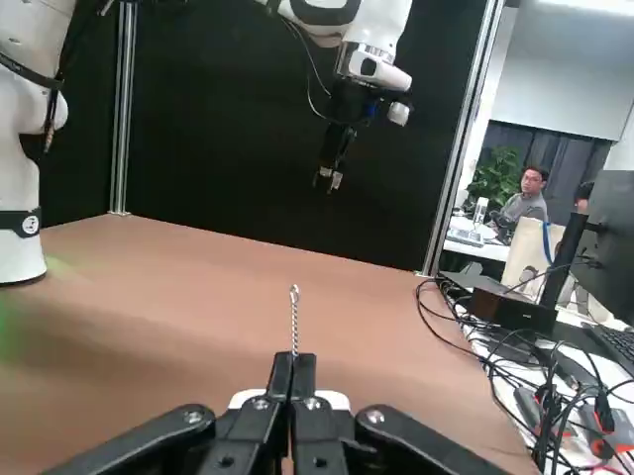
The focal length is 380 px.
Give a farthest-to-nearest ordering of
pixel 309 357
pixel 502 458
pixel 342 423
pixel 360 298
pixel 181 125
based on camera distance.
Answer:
pixel 181 125 → pixel 360 298 → pixel 502 458 → pixel 309 357 → pixel 342 423

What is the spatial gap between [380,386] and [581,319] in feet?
3.043

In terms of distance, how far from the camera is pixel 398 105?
55.0 cm

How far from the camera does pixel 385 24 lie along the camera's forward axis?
55.6cm

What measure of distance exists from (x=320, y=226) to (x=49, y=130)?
2.747ft

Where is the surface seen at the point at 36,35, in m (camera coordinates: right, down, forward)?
(-0.490, -0.355, 0.663)

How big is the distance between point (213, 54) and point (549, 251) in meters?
1.352

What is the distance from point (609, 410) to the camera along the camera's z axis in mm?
602

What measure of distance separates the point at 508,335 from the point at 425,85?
2.598 feet

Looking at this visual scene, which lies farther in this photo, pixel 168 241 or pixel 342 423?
pixel 168 241

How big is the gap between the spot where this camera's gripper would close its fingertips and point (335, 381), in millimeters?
524

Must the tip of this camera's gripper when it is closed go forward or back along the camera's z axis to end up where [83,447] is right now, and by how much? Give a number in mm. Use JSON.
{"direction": "forward", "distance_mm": 273}

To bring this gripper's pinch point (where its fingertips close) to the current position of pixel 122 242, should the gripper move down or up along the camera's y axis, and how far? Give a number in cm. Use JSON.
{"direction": "up", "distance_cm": 4.3}

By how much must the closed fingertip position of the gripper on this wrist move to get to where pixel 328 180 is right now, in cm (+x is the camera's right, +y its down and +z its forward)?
(2.5, -15.2, 48.2)

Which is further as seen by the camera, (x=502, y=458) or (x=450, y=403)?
(x=450, y=403)

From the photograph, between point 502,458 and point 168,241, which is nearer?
point 502,458

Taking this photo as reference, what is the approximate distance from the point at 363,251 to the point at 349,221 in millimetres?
122

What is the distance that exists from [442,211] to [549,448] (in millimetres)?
852

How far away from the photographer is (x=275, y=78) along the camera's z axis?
1280 millimetres

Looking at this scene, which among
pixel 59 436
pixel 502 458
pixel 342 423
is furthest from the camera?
pixel 502 458

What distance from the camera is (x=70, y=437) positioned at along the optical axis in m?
0.438

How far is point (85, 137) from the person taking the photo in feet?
4.086

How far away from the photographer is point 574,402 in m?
0.574

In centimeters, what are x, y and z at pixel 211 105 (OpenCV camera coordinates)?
(-37.2, -46.6, 133.0)

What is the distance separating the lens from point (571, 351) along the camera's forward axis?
0.938 m

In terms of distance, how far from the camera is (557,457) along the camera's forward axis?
0.530 metres

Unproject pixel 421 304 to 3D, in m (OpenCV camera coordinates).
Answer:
(0.290, 0.183, 1.077)
